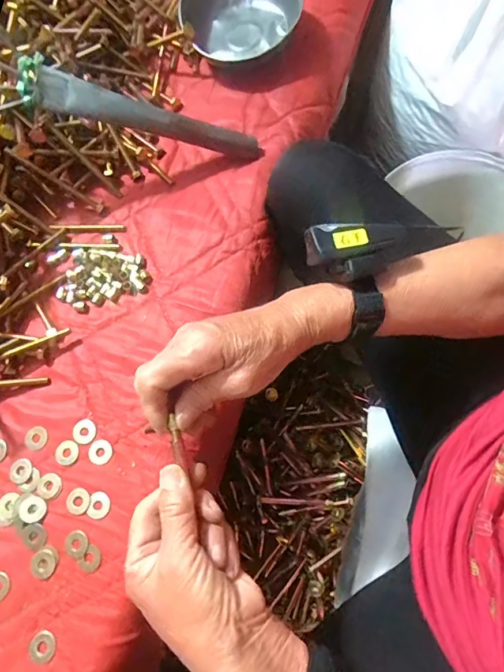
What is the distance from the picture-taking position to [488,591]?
0.292m

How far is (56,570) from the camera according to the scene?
1.205 ft

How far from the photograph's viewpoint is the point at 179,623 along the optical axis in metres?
0.241

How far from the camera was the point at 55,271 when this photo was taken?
45.9 centimetres

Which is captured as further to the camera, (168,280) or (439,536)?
(168,280)

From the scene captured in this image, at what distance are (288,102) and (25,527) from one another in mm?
514

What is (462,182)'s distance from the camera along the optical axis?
678 millimetres

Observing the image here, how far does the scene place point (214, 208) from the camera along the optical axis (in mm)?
458

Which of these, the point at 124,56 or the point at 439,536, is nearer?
the point at 439,536

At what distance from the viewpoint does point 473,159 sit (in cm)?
64.2

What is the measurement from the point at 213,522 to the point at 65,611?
183 mm

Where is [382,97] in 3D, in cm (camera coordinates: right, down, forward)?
(20.6, -37.8, 67.8)

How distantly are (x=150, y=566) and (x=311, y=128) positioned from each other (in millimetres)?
475

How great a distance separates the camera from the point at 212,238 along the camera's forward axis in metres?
0.446

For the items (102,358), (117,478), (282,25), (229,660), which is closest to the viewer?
(229,660)

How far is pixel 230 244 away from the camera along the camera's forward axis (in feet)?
1.457

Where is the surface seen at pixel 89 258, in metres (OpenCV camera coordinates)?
(-0.168, -0.080, 0.445)

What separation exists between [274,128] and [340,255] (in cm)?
25.8

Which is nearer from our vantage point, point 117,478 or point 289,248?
point 117,478

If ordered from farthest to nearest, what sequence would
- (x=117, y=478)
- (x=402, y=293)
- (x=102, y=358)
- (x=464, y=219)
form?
(x=464, y=219)
(x=102, y=358)
(x=117, y=478)
(x=402, y=293)

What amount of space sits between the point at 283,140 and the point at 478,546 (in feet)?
1.410

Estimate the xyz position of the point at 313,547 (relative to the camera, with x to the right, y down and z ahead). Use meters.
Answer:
(0.082, 0.283, 0.573)

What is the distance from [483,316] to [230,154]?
302 mm
